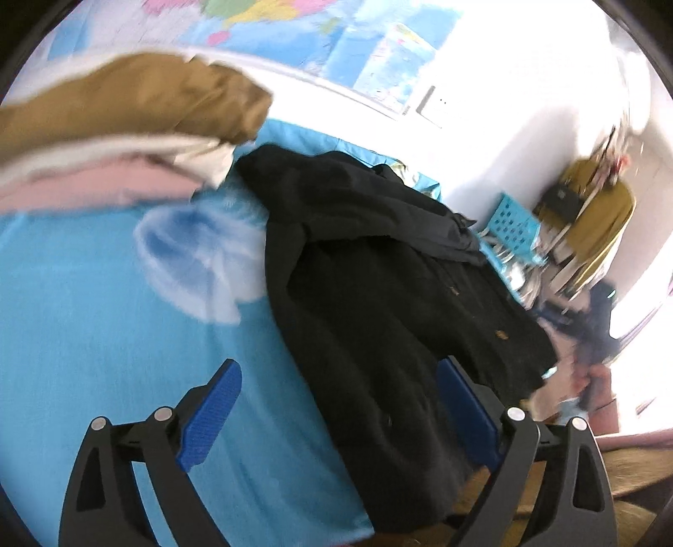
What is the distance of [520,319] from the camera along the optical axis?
33.7 cm

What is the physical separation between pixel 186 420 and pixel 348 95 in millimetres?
531

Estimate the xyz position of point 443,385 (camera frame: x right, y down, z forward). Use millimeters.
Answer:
(44, 41, 97)

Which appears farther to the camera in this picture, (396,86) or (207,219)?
(396,86)

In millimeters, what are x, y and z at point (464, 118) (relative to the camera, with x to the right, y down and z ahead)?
(326, -440, 505)

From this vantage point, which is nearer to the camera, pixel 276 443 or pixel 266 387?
pixel 276 443

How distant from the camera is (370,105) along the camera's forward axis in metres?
0.43

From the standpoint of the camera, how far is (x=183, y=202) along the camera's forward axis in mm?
210

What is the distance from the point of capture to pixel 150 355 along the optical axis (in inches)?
4.78

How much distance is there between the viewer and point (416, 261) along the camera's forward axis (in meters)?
0.28

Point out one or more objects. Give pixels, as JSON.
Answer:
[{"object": "blue cloud-print sheet", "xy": [84, 328]}, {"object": "large black coat", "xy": [378, 303]}]

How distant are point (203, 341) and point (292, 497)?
10.8cm

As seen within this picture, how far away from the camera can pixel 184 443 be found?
0.06 metres

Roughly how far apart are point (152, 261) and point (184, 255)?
2.8 cm

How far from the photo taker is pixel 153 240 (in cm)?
17.2

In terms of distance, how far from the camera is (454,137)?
1.811 feet

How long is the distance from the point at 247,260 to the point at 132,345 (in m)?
0.12
